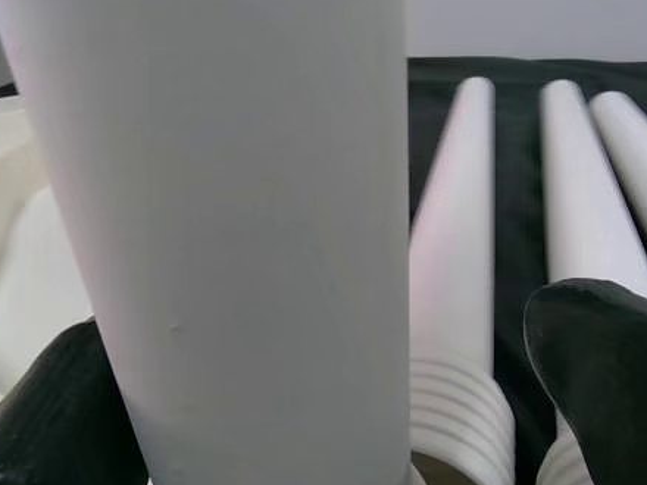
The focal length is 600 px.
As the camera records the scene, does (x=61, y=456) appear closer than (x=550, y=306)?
Yes

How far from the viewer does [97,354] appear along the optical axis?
0.070 metres

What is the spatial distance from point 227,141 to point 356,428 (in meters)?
0.036

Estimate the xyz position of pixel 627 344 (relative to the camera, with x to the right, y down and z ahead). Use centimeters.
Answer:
(3.8, 1.3, 7.3)

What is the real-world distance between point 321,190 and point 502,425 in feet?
0.328

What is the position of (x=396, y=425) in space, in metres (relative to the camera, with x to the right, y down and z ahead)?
(0.009, 0.022, 0.070)

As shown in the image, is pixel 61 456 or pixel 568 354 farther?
pixel 568 354

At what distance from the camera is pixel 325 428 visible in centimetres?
6.4

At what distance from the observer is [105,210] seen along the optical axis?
5.5cm

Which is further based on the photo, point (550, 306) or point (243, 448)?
point (550, 306)

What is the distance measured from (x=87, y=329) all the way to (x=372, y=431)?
0.126ft

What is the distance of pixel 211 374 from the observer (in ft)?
0.195

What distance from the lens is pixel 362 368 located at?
6.3 centimetres

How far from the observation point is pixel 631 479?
69 millimetres

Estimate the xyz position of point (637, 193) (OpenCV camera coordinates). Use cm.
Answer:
(14.7, -2.3, 27.8)

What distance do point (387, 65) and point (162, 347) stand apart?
35 mm

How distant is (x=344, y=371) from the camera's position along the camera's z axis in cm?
6.2

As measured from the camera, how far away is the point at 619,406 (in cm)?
7.1

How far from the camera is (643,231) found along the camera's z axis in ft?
0.848

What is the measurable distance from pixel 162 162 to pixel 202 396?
0.025m
